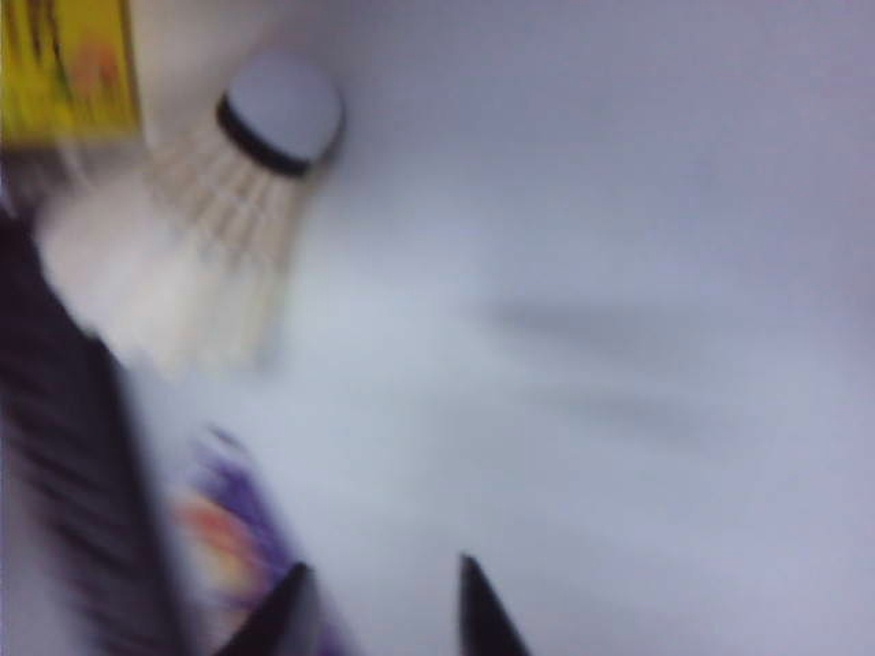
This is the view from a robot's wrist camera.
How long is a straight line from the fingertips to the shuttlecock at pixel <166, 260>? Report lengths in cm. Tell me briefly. Roughly 10.6 centimeters.
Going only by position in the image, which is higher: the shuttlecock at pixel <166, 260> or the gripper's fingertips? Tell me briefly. The shuttlecock at pixel <166, 260> is higher in the image.
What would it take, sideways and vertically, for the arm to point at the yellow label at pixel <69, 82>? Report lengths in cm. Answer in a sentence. Move 11.1 centimeters to the left and 5.3 centimeters up.
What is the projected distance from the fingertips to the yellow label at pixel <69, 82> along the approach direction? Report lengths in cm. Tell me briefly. 14.2 centimeters or so.
